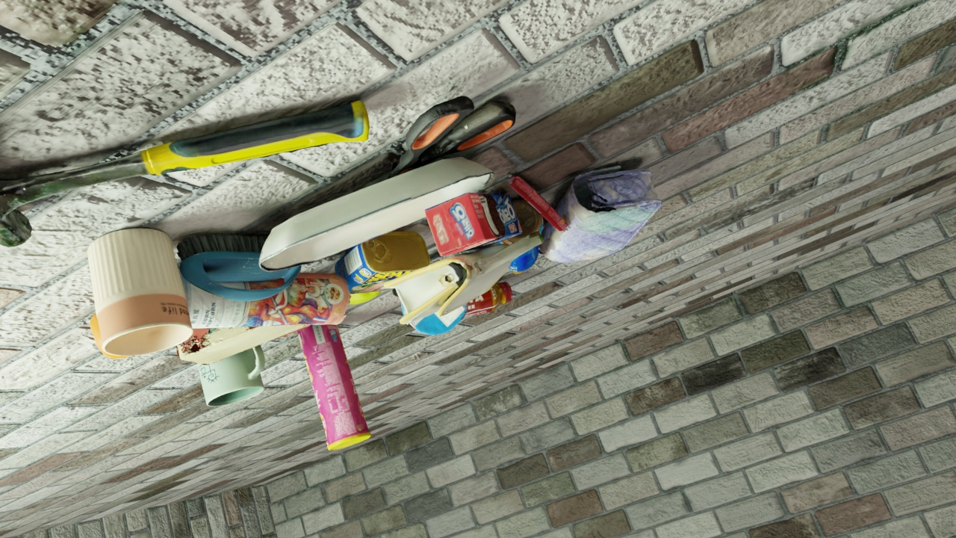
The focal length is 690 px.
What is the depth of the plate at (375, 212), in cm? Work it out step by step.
Edges: (259, 260), (488, 168)
Physical span across the line of sight ~ 26.6 cm
Span in pixels = sqrt((488 - 259)**2 + (260 - 168)**2) = 247 px
Depth = focal length * physical span / span in pixels = 690 * 26.6 / 247 = 74.3 cm
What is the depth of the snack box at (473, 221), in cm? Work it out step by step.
Edges: (431, 232), (514, 208)
Physical span across the line of sight ~ 10.3 cm
Span in pixels = sqrt((514 - 431)**2 + (232 - 208)**2) = 86 px
Depth = focal length * physical span / span in pixels = 690 * 10.3 / 86 = 82.6 cm
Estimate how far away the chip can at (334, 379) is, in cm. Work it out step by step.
Edges: (318, 324), (349, 446)
Physical span across the line of sight ~ 20.9 cm
Span in pixels = sqrt((349 - 318)**2 + (446 - 324)**2) = 126 px
Depth = focal length * physical span / span in pixels = 690 * 20.9 / 126 = 114.5 cm
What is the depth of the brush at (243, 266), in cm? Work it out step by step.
Edges: (179, 267), (300, 267)
Physical span across the line of sight ~ 13.4 cm
Span in pixels = 300 - 179 = 121 px
Depth = focal length * physical span / span in pixels = 690 * 13.4 / 121 = 76.4 cm
